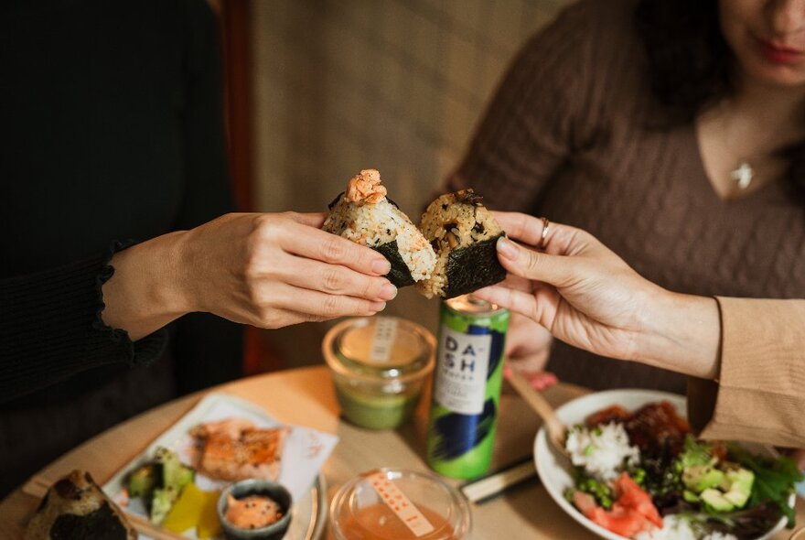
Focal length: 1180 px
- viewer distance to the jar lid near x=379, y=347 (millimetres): 1010
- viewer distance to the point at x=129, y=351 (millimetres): 827
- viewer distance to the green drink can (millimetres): 917
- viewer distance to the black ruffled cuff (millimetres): 818
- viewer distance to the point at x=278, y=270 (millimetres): 757
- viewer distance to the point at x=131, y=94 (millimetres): 1037
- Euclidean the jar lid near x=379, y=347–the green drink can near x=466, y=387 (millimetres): 119
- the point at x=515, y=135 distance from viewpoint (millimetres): 1130
